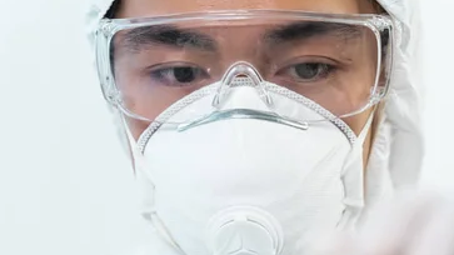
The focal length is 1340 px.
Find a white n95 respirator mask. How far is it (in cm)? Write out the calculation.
Position in the image: (250, 180)
Edges: (135, 168), (360, 190)
Span in pixels = √((360 − 135)² + (190 − 168)²) = 226 px
Actual span ≈ 11.9 cm
Depth = focal length × actual span / span in pixels = 1340 × 11.9 / 226 = 70.6 cm
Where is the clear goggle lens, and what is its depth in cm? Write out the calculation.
Position in the image: (248, 40)
Edges: (98, 58), (390, 55)
Span in pixels = √((390 − 98)² + (58 − 55)²) = 292 px
Actual span ≈ 15.7 cm
Depth = focal length × actual span / span in pixels = 1340 × 15.7 / 292 = 72.0 cm
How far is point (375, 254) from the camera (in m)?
0.509
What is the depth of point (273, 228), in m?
0.695
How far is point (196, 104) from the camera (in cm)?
71.2
